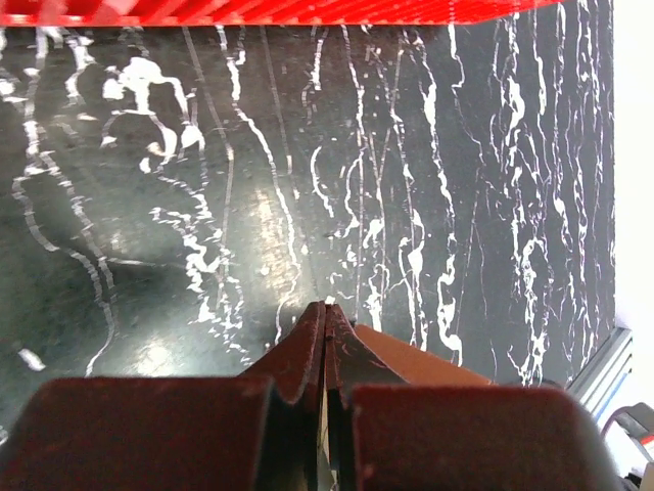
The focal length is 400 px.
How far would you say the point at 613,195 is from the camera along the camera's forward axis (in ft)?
1.766

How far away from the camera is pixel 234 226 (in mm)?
194

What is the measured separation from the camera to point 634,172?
0.559 metres

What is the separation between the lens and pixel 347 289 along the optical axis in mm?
244

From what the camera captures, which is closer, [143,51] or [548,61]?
[143,51]

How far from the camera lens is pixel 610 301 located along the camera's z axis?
1.872 ft

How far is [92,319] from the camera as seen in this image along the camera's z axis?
15.9cm

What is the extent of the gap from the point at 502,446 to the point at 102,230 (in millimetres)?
166

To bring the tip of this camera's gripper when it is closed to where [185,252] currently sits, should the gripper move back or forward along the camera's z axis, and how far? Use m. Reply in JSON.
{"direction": "forward", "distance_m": 0.031}

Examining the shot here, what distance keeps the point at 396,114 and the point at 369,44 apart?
0.148 ft

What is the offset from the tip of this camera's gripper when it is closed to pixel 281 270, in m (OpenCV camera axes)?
(-0.023, -0.008, 0.064)

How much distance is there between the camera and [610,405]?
2.017 feet

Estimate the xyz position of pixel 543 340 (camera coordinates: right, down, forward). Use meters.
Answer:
(0.236, 0.100, 0.434)

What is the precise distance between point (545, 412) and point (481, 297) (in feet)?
1.095

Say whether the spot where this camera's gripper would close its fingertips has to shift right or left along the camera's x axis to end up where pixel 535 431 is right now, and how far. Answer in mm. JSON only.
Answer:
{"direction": "right", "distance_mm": 18}

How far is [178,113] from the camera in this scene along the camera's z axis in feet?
0.565

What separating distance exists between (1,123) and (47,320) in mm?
72

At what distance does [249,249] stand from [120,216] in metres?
0.061

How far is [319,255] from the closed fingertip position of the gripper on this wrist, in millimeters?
81

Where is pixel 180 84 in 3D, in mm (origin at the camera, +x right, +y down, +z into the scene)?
(-64, -72, 172)

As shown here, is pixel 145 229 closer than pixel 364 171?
Yes

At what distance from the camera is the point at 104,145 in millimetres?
156

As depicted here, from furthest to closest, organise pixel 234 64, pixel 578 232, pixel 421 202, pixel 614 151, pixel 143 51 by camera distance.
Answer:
pixel 614 151 > pixel 578 232 > pixel 421 202 > pixel 234 64 > pixel 143 51

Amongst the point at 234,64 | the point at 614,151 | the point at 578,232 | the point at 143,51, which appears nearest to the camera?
the point at 143,51

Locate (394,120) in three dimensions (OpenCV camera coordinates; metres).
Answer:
(0.043, -0.083, 0.257)

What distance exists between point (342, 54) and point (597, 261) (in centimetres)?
47.3
